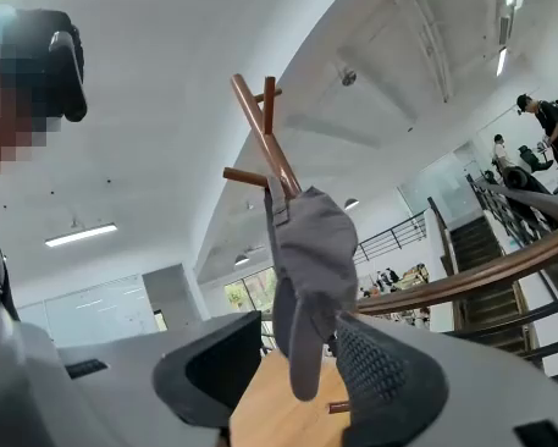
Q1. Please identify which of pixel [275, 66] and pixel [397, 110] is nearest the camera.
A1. Pixel [275, 66]

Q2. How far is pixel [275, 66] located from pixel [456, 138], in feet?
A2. ~23.2 ft

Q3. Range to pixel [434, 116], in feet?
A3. ~11.8 ft

